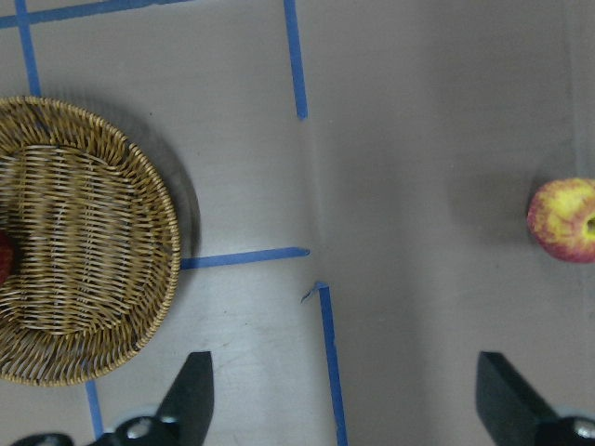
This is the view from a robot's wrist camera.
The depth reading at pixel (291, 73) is 384 mm.
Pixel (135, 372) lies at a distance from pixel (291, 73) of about 318 mm.
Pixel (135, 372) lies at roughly 417 mm from the camera.
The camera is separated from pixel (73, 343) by 404 mm.
